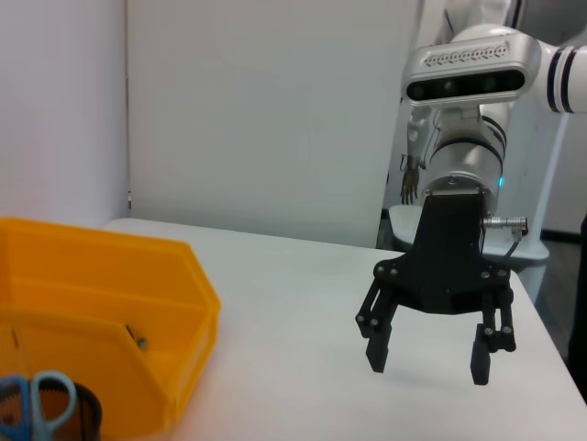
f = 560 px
depth check: the point at (336, 355) beyond the point at (116, 46)?
A: Yes
B: No
=> B
Please tell me the depth of the point at (521, 355) as seen from the camera.
A: 60.7 centimeters
B: 110.6 centimeters
=> A
What is the depth value of the point at (411, 211)?
A: 89.5 centimeters
B: 141.9 centimeters
C: 225.0 centimeters
=> C
